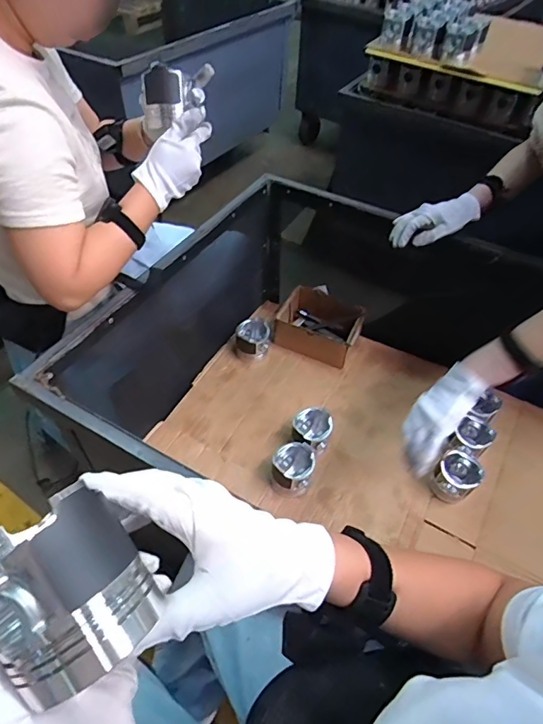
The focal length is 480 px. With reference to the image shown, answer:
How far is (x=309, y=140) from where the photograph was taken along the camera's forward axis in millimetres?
2451

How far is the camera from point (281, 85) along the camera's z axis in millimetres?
2111

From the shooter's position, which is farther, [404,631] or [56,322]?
[56,322]

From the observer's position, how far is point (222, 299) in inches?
46.01

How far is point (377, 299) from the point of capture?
61.23 inches

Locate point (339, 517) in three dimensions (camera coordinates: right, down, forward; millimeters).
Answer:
(125, 284, 877)

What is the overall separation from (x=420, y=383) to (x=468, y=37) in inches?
33.70

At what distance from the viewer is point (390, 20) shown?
1267 mm

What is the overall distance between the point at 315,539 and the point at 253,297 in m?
0.948

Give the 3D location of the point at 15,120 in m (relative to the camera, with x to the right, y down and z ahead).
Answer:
(-0.305, -0.288, 0.569)

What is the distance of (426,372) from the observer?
3.750 feet

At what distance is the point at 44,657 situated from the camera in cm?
24.3

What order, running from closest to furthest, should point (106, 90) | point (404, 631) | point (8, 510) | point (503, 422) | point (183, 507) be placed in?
point (183, 507) → point (404, 631) → point (503, 422) → point (8, 510) → point (106, 90)

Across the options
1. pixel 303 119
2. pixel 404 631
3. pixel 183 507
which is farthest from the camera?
pixel 303 119

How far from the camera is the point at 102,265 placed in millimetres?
699

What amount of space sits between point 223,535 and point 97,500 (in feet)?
0.288

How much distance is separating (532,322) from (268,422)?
0.570 m

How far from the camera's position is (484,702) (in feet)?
0.820

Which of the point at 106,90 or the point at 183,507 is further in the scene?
the point at 106,90

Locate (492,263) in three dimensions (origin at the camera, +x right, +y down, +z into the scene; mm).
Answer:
(417, -186, 901)

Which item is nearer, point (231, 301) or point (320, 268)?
point (231, 301)

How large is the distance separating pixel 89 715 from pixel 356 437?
833 millimetres

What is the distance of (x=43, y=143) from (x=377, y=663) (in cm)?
68.5
